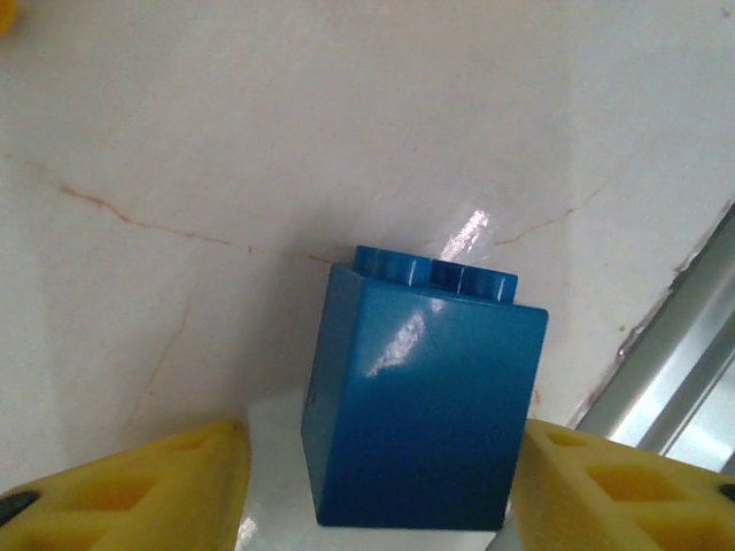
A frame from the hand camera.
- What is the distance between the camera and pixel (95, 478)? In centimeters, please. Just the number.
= 6.8
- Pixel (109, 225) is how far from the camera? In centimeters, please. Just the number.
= 8.5
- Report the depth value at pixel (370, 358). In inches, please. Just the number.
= 2.6
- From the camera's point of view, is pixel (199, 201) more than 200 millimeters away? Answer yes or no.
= No
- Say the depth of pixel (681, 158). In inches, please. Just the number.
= 4.5
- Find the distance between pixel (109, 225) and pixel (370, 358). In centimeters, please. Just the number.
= 5.7
